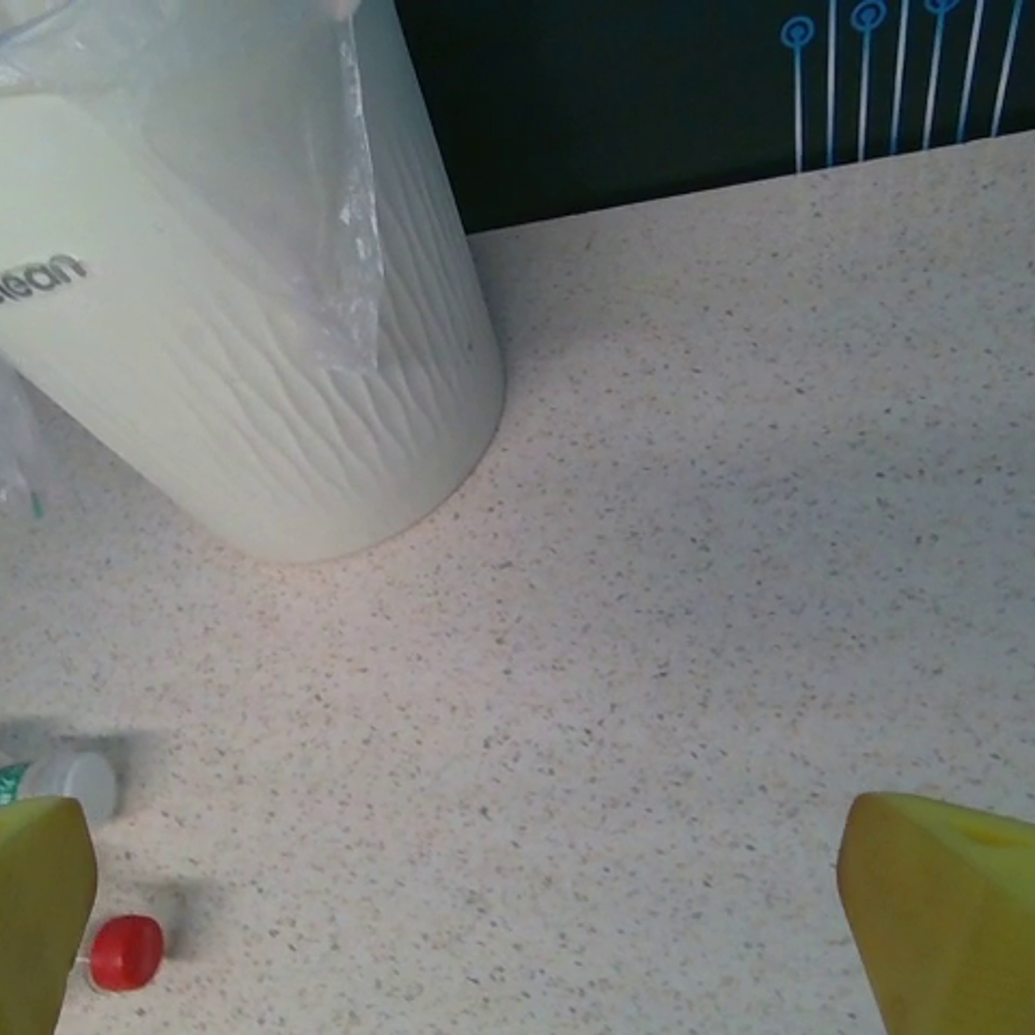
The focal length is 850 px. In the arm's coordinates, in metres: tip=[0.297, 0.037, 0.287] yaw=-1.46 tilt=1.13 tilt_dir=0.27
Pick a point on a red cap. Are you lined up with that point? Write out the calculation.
Red cap: at (130, 943)
Going straight down, the gripper lands: below the picture
Gap right in the picture ~ -0.227 m
Gap up in the picture ~ 0.043 m
Picture right, in the arm's axes = (cos(yaw), sin(yaw)) = (cos(-1.46), sin(-1.46)) = (0.111, -0.994)
Picture up, in the arm's axes = (-sin(yaw), cos(yaw)) = (0.994, 0.111)
Move = gap right * picture right + gap up * picture up = -0.227 * (0.111, -0.994) + 0.043 * (0.994, 0.111) = (0.018, 0.230) m
New position = tip + move = (0.297, 0.037) + (0.018, 0.230) = (0.315, 0.267) m
Distance to move = sqrt(0.018**2 + 0.230**2) = 0.231 m
Lined up (within 0.02 m)? 0.231 >= 0.02, so no
